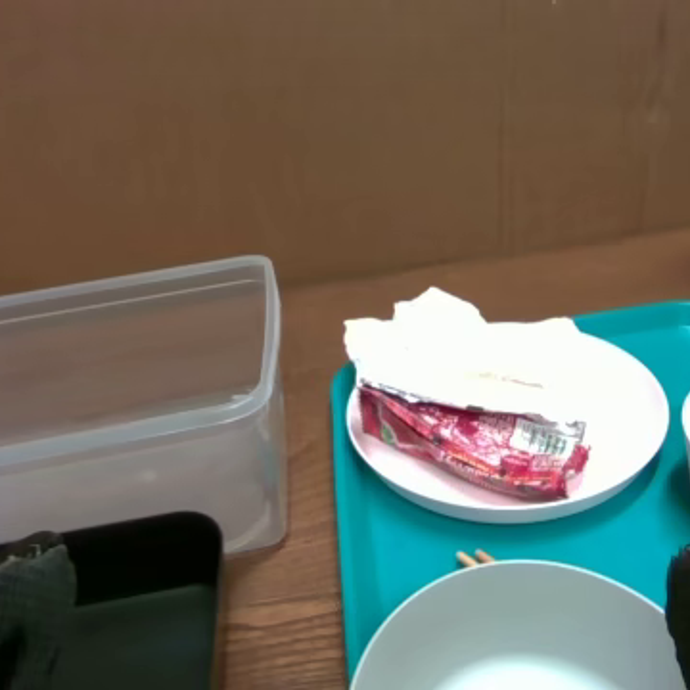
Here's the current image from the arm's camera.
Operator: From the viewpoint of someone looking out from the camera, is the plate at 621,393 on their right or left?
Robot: right
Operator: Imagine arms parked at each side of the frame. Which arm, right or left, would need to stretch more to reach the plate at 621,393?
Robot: left
